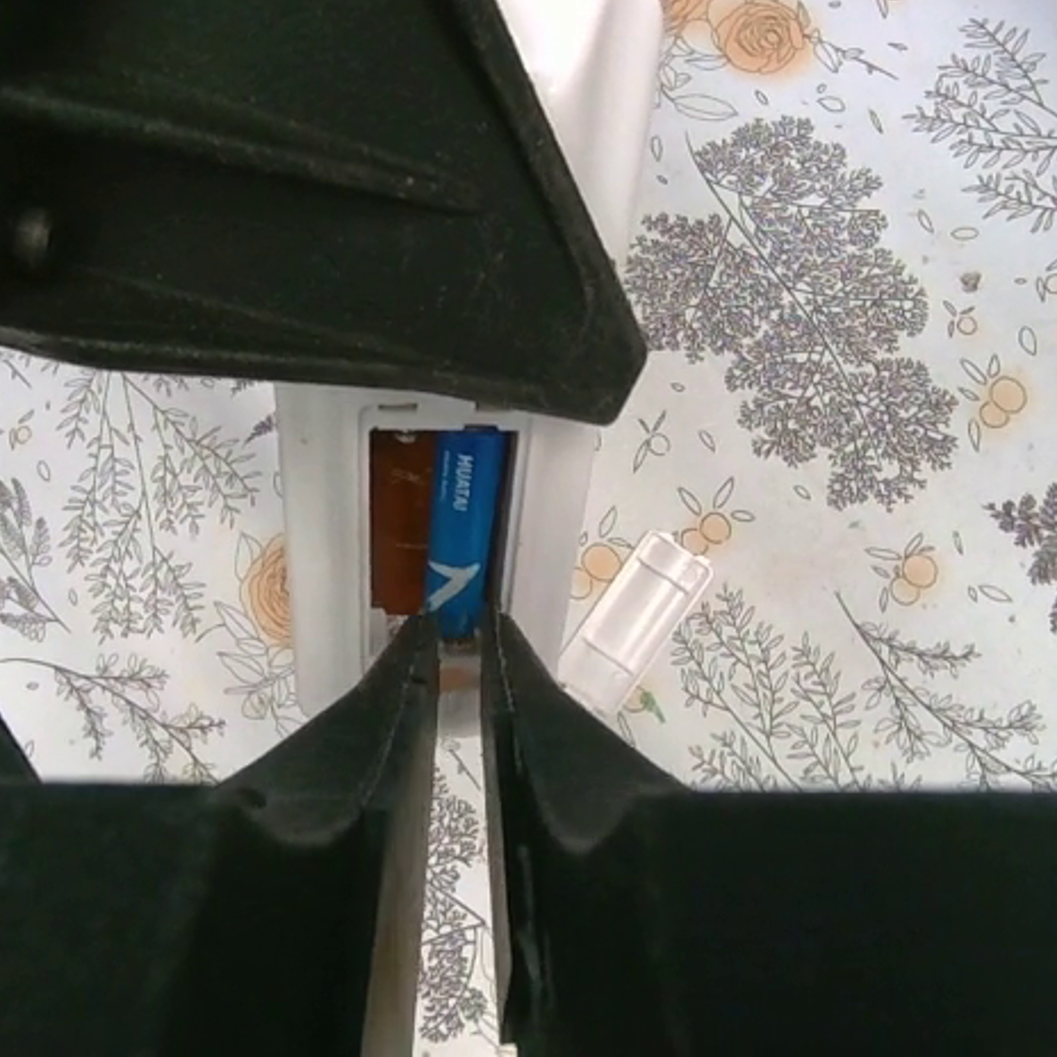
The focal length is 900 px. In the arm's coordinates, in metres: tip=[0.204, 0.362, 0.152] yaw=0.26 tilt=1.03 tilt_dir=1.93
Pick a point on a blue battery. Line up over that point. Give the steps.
Blue battery: at (470, 454)
Spot straight below the gripper: (459, 635)
Error right in the picture ~ 0.005 m
Error up in the picture ~ 0.026 m
Picture right, in the arm's axes = (cos(yaw), sin(yaw)) = (cos(0.26), sin(0.26)) = (0.966, 0.257)
Picture up, in the arm's axes = (-sin(yaw), cos(yaw)) = (-0.257, 0.966)
Move = error right * picture right + error up * picture up = 0.005 * (0.966, 0.257) + 0.026 * (-0.257, 0.966) = (-0.002, 0.026) m
New position = tip + move = (0.204, 0.362) + (-0.002, 0.026) = (0.202, 0.388) m
Length of the move = sqrt((-0.002)**2 + 0.026**2) = 0.026 m
Lined up already (within 0.02 m)? 0.026 >= 0.02, so no
